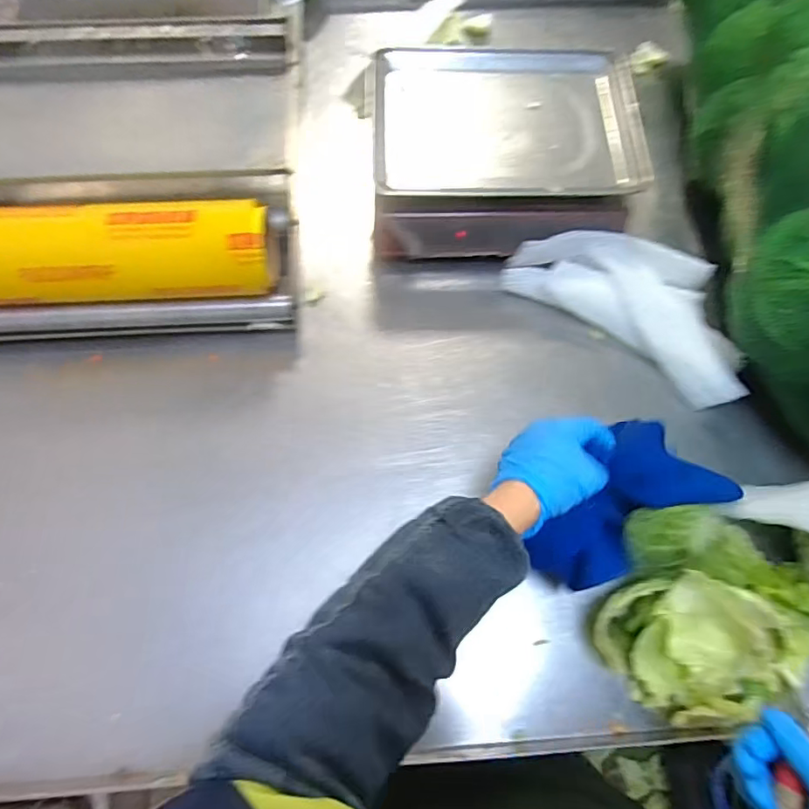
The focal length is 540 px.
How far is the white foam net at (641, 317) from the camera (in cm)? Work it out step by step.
Edges: (517, 248), (748, 391)
Real size ≈ 32.9 cm
Size in pixels = √((748 − 517)² + (391 − 248)²) = 272 px
Distance = focal length × real size ÷ size in pixels = 540 × 32.9 ÷ 272 = 65.3 cm
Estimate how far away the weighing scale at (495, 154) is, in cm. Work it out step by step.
Edges: (373, 152), (650, 154)
Real size ≈ 36.9 cm
Size in pixels = √((650 − 373)² + (154 − 152)²) = 277 px
Distance = focal length × real size ÷ size in pixels = 540 × 36.9 ÷ 277 = 71.9 cm
